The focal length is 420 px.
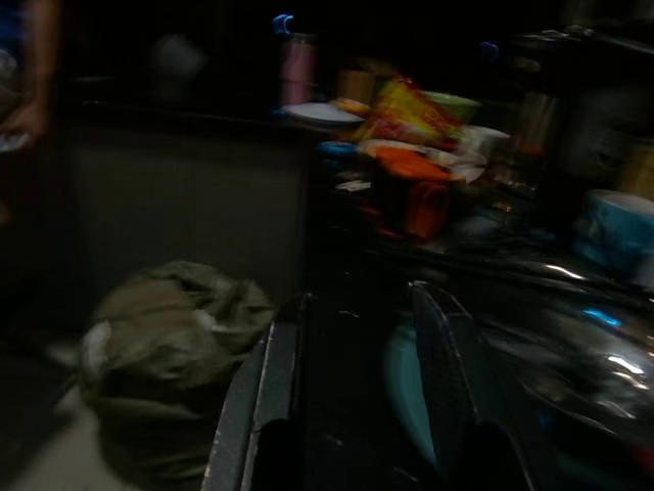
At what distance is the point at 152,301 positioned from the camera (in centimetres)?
84.8

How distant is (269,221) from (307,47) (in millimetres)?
390

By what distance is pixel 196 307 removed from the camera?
2.788 feet

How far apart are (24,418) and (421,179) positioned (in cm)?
103.6

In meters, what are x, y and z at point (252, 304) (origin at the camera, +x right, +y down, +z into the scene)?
(-0.155, 0.137, 0.855)

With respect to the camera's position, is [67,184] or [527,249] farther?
[67,184]

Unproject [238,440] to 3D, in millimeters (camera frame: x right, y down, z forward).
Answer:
(-14, 32, 66)

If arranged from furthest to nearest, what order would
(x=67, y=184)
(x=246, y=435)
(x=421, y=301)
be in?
(x=67, y=184), (x=421, y=301), (x=246, y=435)

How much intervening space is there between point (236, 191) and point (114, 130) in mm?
297

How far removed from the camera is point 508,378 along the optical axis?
75mm

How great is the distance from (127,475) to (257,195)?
68.1cm

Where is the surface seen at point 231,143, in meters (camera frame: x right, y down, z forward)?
(-0.213, -0.209, 0.914)

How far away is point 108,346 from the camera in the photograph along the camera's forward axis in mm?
794

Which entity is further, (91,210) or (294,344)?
(91,210)

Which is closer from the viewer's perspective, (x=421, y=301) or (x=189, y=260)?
(x=421, y=301)

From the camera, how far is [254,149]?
0.916m

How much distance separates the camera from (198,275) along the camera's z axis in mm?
891

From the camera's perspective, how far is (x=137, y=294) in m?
0.860

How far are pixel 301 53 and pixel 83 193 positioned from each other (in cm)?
61.2

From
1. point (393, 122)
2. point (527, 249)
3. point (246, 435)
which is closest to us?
point (246, 435)

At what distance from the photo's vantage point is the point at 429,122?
735 mm

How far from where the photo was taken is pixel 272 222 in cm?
98.3

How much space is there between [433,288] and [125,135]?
0.976 m
